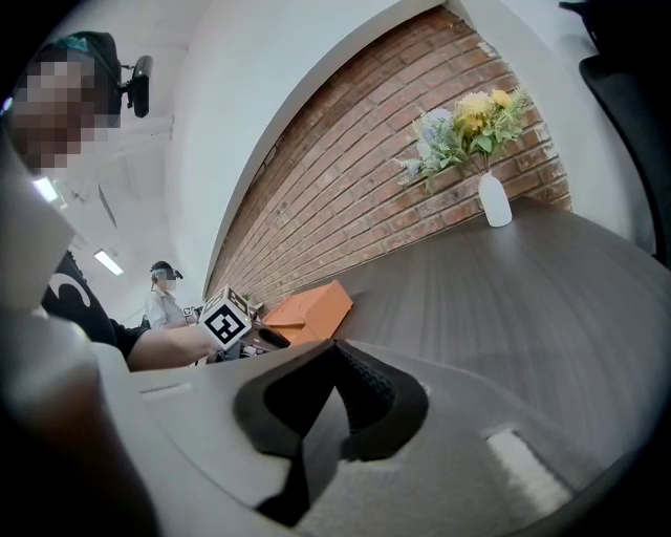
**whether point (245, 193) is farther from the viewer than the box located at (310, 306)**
yep

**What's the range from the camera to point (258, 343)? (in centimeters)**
25.2 centimeters

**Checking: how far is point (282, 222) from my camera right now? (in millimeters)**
827 millimeters

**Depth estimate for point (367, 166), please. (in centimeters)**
50.2 centimeters

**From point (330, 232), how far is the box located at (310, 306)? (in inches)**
17.6 inches

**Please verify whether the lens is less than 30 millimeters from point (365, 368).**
nope

